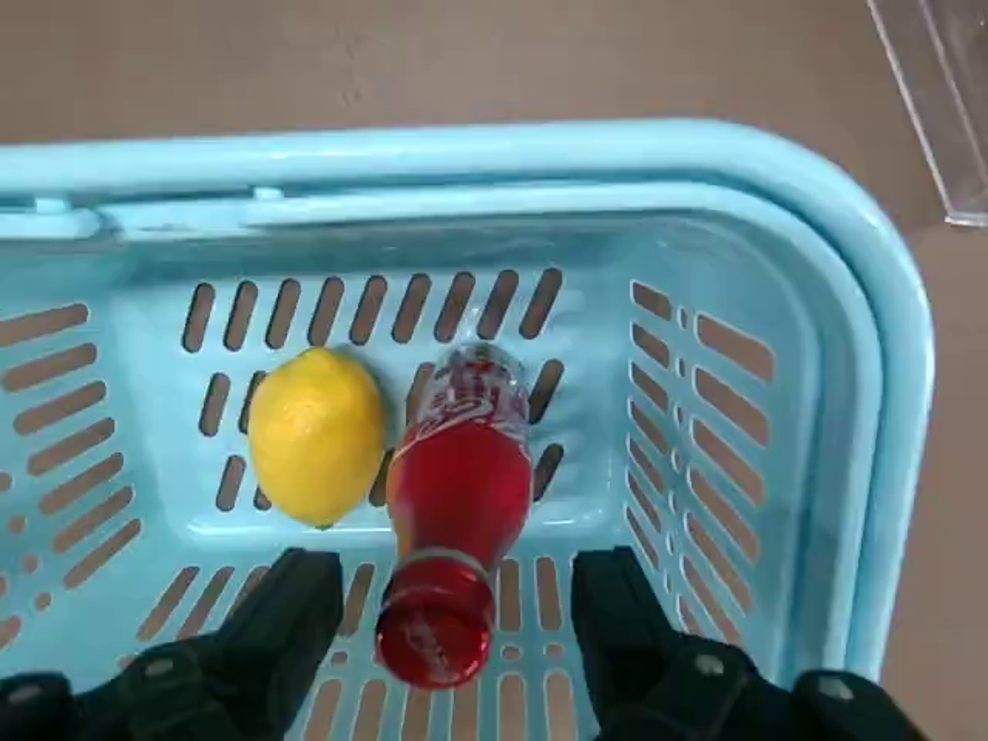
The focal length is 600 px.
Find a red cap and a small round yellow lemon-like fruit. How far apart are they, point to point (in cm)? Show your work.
Red cap: at (437, 629), depth ≈ 13.7 cm
Small round yellow lemon-like fruit: at (315, 437), depth ≈ 26.5 cm
Gap in the image plane ≈ 7.4 cm
Depth gap = 26.5 − 13.7 = 12.8 cm
Distance = √(gap in the image plane² + depth gap²) = √(7.4² + 12.8²) = 14.8 cm
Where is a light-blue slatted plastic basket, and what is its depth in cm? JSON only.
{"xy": [678, 155], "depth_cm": 11.3}
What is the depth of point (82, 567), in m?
0.277
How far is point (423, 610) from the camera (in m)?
0.137
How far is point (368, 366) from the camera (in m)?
0.311
